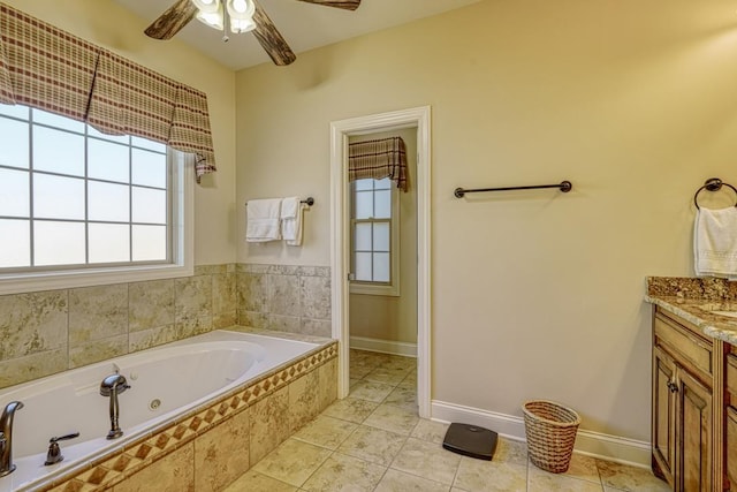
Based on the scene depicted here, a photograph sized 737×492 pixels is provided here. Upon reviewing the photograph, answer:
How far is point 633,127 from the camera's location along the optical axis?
5.88ft

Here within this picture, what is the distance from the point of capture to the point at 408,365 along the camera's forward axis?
3324mm

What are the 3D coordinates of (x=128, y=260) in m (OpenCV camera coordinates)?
(-1.63, 0.10, 2.32)

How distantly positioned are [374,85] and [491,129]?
88 centimetres

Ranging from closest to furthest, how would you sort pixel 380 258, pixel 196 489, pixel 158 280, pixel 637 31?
pixel 196 489, pixel 637 31, pixel 158 280, pixel 380 258

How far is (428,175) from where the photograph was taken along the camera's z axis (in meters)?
2.24

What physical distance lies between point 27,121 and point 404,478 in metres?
2.72

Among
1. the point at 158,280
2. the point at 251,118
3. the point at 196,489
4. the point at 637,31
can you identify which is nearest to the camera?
the point at 196,489

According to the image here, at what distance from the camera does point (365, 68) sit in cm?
244

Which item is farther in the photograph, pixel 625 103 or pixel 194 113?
pixel 194 113

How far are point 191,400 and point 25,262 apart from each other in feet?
3.97

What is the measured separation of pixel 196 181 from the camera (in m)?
2.67

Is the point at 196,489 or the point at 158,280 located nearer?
the point at 196,489

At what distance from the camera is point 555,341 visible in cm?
197

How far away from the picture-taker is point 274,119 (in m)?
2.81

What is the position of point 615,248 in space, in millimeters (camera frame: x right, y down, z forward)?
(1325, 12, 1838)

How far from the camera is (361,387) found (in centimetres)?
280

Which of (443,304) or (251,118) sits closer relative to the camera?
(443,304)

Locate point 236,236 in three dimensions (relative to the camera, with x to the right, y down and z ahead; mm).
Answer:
(-1155, -81, 3000)

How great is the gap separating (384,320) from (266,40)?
2797 millimetres

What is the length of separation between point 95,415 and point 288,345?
1089 mm

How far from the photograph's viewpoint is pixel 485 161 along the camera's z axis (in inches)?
82.8

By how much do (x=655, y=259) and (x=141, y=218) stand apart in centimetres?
316
